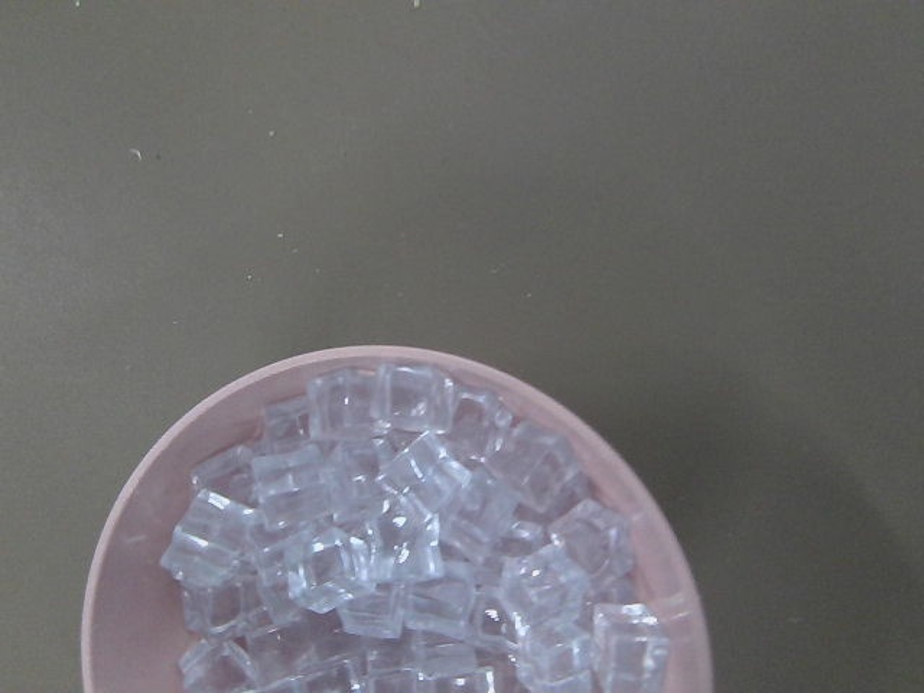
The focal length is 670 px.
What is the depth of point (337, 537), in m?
0.242
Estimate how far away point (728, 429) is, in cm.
29.4
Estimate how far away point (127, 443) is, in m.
0.328
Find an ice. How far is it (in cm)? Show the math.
Pixel: (630, 641)
Endpoints: (595, 648), (669, 648)
Size in the image = 669 - 595 = 74 px
Actual size ≈ 2.5 cm
Depth = focal length * actual size / size in the image = 670 * 2.5 / 74 = 22.6 cm
